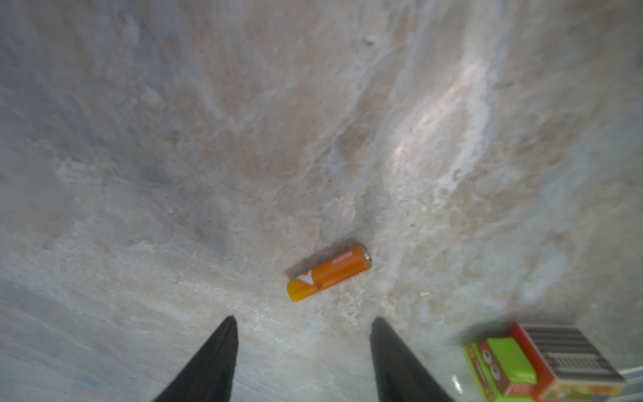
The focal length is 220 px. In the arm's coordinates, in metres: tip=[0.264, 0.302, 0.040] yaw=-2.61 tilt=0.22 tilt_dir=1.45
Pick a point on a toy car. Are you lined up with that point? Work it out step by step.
Toy car: pixel (504, 362)
Going straight down, the gripper lands at: (306, 293)
Offset right in the picture ≈ 0.103 m
Offset up in the picture ≈ -0.035 m
Picture right, in the arm's axes = (cos(yaw), sin(yaw)) = (cos(-2.61), sin(-2.61)) = (-0.862, -0.507)
Picture up, in the arm's axes = (-sin(yaw), cos(yaw)) = (0.507, -0.862)
Move = offset right × picture right + offset up × picture up = 0.103 × (-0.862, -0.507) + (-0.035) × (0.507, -0.862) = (-0.107, -0.022) m
Goal = tip + move = (0.264, 0.302) + (-0.107, -0.022) = (0.157, 0.280) m
Distance to move = √((-0.107)² + (-0.022)²) = 0.109 m
Lined up (within 0.02 m)? 0.109 ≥ 0.02, so no
